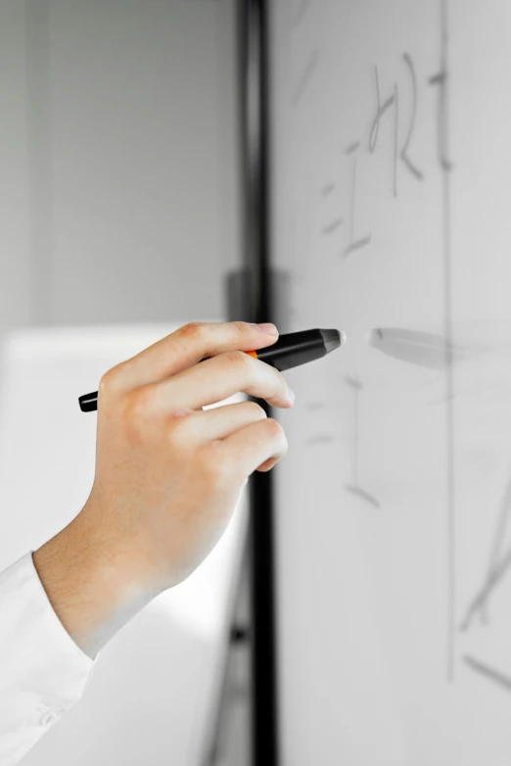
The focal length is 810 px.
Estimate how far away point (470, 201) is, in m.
0.352
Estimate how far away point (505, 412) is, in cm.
33.4
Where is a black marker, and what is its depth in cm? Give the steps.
Position in the image: (274, 354)
Endpoints: (80, 405), (345, 336)
Span in the image = sqrt((345 - 80)^2 + (405 - 336)^2) = 274 px
Real span ≈ 14.5 cm
Depth = focal length * real span / span in the image = 810 * 14.5 / 274 = 42.9 cm
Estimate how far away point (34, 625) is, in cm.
43.5
